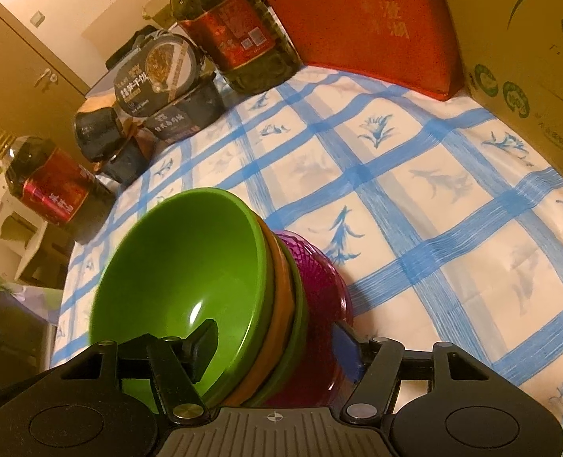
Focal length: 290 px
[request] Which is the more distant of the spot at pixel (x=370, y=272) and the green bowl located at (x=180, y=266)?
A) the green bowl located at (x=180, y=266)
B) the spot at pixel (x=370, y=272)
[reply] B) the spot at pixel (x=370, y=272)
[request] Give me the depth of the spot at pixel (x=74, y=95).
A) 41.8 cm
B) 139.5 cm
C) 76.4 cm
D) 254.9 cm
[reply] B) 139.5 cm
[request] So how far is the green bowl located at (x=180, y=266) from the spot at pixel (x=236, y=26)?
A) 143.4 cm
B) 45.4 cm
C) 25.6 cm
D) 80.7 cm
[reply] B) 45.4 cm
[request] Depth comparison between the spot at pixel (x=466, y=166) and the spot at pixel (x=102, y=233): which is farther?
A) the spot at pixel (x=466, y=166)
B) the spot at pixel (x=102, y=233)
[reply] B) the spot at pixel (x=102, y=233)
